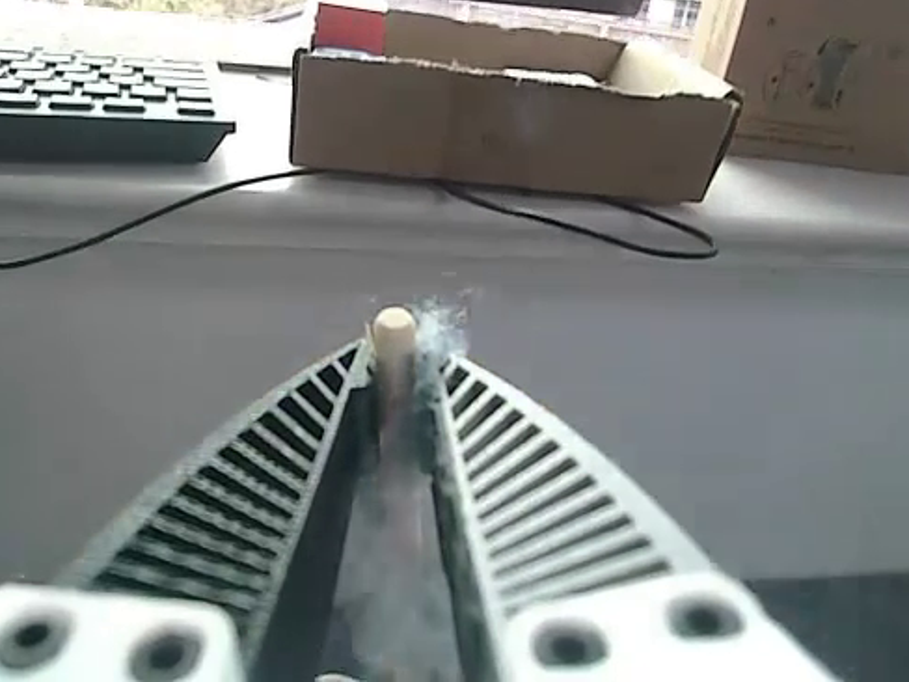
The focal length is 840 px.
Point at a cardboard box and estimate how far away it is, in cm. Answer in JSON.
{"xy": [468, 103], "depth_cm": 33.3}
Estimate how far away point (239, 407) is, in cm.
41.4
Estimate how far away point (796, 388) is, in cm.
47.8
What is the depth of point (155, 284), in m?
0.379
